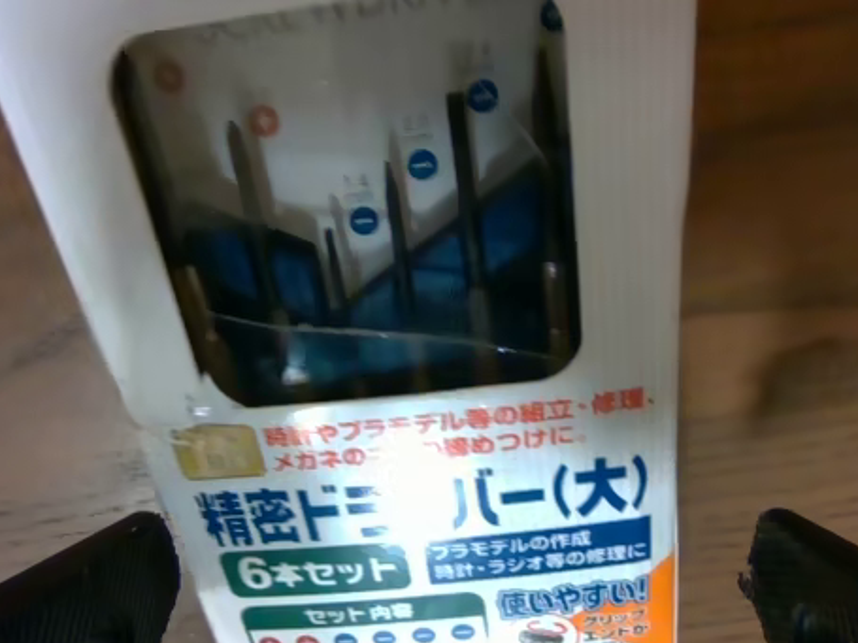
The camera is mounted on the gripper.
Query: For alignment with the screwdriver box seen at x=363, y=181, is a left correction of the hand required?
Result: yes
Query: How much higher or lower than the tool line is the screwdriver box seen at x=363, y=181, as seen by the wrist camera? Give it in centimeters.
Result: It's 5.6 cm up.
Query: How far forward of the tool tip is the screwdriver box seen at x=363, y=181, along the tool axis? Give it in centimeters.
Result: 1.3 cm or so.
